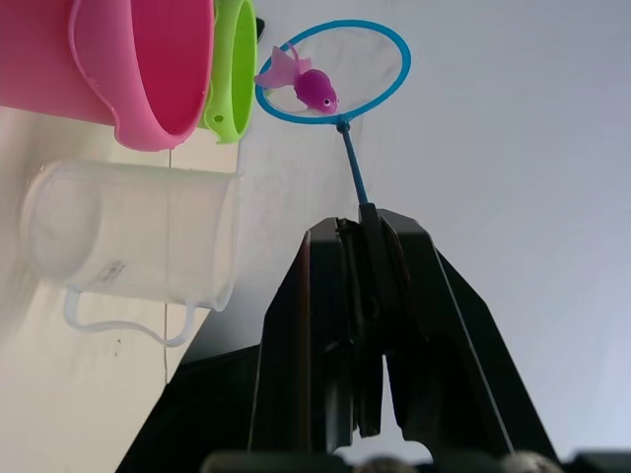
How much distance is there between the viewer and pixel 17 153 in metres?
0.20

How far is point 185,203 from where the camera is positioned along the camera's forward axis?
22.1 cm

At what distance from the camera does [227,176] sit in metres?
0.23

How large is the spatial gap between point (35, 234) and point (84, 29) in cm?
13.6

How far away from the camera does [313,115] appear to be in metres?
0.18

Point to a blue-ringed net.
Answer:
(334, 74)

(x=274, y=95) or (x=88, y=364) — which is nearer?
(x=274, y=95)

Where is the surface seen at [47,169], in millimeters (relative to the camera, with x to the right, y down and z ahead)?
(-155, -37, 221)

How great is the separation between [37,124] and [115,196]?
56mm

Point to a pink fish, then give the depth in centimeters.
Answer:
[313,89], 17.8 centimeters

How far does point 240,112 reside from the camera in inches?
13.23

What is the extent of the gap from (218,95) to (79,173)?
0.337ft

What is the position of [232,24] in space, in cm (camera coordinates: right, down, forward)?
(-5.7, -14.3, 26.2)

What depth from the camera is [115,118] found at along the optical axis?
0.502ft

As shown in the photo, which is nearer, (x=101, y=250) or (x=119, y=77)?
(x=119, y=77)

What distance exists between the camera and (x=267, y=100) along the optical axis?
0.657ft

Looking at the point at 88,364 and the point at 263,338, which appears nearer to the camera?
the point at 263,338

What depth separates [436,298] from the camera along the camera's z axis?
0.06 meters

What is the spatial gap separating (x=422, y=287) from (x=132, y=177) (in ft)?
0.68
